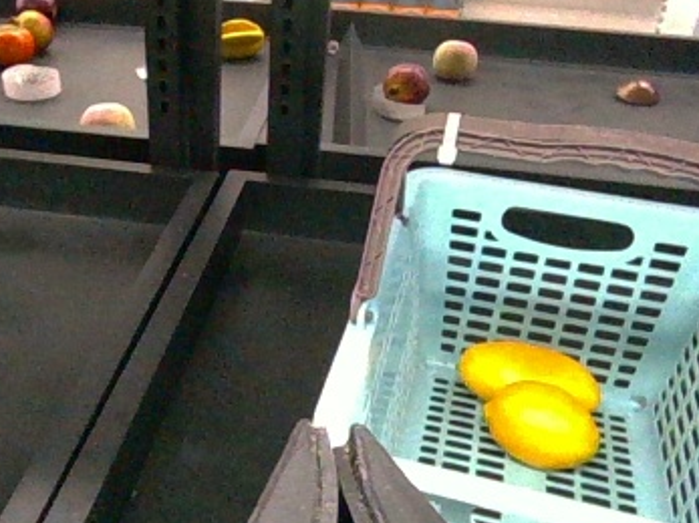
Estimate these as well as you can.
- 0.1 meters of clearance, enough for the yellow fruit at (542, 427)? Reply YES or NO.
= YES
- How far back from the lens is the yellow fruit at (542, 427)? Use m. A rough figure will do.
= 0.62
